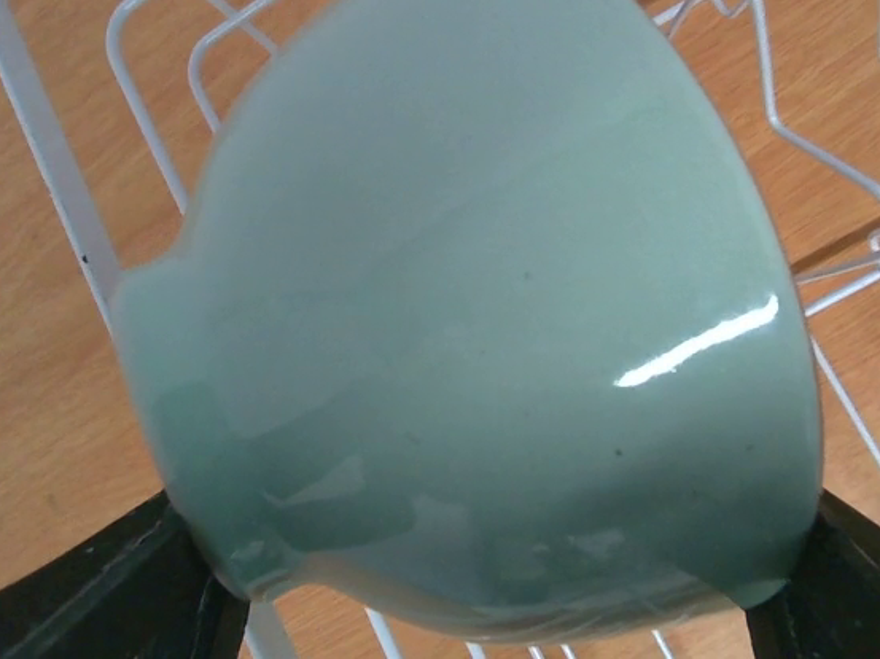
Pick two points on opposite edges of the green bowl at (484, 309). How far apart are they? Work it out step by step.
Actual size ≈ 7.2 cm
Opposite edges: (150, 442), (763, 202)
Size in the image = √((763 - 150)² + (442 - 202)²) = 658 px
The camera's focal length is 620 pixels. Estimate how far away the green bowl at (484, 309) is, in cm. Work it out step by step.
Distance from the camera = focal length × actual size / size in the image = 620 × 7.2 / 658 = 6.8 cm
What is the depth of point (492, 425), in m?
0.063
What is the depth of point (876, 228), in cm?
21.3
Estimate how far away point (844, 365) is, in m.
0.212
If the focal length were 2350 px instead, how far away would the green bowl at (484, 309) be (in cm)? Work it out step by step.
Distance from the camera = focal length × actual size / size in the image = 2350 × 7.2 / 658 = 25.7 cm
